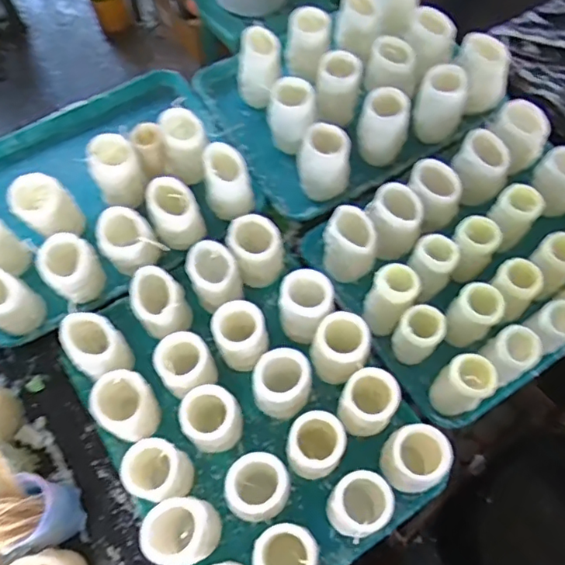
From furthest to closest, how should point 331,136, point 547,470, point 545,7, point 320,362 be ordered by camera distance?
point 547,470
point 545,7
point 331,136
point 320,362

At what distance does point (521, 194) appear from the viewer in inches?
27.80

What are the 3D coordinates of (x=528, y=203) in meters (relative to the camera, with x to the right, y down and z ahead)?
(0.327, -0.105, 0.707)

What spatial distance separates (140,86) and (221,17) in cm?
73.3

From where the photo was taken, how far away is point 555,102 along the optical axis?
857mm

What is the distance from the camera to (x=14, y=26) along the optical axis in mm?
1878

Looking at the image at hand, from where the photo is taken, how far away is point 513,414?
1.13 m

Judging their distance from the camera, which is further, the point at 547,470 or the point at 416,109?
the point at 547,470

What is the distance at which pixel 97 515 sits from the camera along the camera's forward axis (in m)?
0.64

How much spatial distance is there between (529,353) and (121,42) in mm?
1744

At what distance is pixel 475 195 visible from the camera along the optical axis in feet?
2.60

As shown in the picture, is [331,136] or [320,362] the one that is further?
[331,136]

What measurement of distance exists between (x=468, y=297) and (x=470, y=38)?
1.422 ft

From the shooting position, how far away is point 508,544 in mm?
1203

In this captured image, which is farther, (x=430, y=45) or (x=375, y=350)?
(x=430, y=45)

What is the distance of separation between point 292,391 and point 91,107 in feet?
1.98

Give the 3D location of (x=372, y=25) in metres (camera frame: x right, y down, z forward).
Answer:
(0.138, -0.397, 0.818)

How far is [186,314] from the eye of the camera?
702 mm

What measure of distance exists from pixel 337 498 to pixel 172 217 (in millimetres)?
405

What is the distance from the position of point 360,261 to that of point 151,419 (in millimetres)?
335

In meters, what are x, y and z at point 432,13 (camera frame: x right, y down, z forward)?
(0.233, -0.417, 0.823)

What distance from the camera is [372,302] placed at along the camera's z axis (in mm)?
675

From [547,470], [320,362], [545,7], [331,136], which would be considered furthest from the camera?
[547,470]
